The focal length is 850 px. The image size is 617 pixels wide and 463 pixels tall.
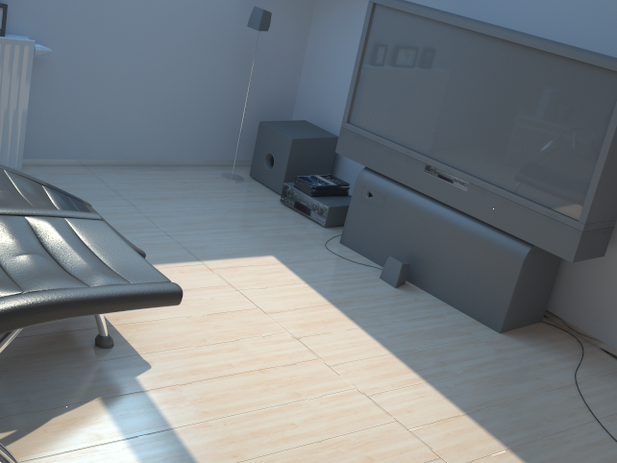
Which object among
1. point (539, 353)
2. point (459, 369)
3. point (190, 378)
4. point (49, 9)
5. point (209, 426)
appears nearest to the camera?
point (209, 426)

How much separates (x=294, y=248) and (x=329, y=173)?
1198mm

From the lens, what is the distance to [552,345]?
4.34 meters

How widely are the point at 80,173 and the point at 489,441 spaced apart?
3.18m

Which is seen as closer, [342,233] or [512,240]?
[512,240]

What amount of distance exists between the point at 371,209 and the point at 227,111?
1.61m

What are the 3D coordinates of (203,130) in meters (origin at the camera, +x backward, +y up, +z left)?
(-5.97, 0.71, 0.74)

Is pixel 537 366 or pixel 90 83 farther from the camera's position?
pixel 90 83

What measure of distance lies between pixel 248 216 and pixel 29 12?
1741mm

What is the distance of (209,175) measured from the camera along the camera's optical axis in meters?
5.90

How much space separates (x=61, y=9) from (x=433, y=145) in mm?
2345

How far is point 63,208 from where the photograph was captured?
11.8 ft

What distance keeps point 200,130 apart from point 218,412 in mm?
3159

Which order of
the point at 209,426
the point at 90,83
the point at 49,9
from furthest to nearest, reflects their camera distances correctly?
the point at 90,83
the point at 49,9
the point at 209,426

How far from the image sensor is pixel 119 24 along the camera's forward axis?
5.30 meters

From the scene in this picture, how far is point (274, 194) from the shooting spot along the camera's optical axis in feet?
19.0

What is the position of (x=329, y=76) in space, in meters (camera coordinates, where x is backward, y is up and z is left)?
(-6.04, 1.10, -0.15)

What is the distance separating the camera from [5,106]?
4.95 meters

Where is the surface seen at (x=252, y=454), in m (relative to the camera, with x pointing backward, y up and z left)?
(-2.94, -0.76, 0.19)

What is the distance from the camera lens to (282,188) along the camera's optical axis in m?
5.76

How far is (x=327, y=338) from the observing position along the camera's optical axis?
389 cm

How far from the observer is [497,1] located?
483 cm

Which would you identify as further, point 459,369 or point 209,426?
point 459,369
